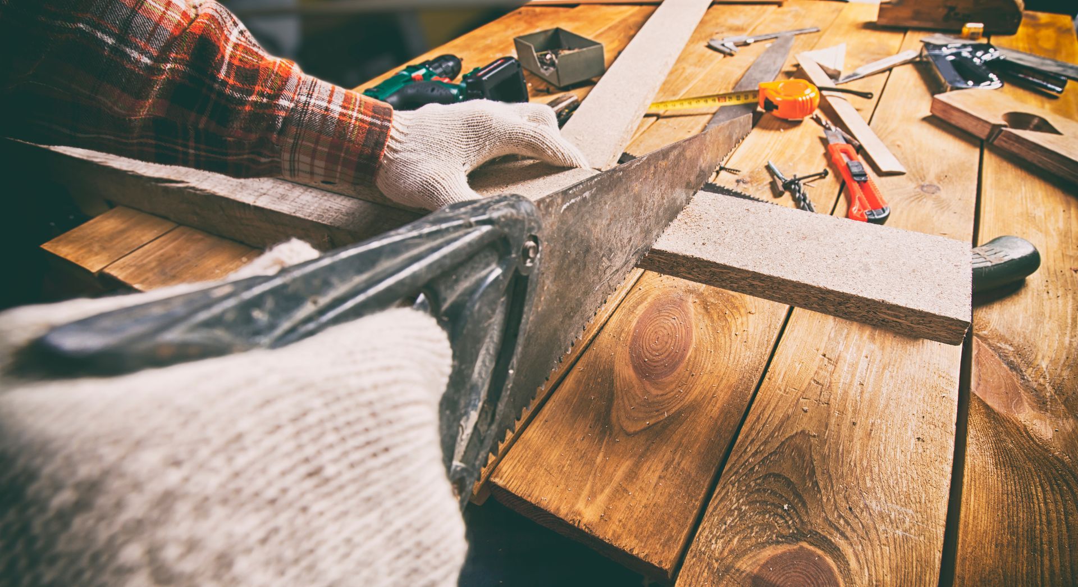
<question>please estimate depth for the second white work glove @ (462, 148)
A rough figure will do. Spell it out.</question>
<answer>Fifty-one centimetres.</answer>
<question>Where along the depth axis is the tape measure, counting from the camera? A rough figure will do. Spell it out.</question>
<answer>Sixty-nine centimetres.</answer>
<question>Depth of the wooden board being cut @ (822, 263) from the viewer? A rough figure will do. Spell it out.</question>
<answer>Forty-one centimetres.</answer>
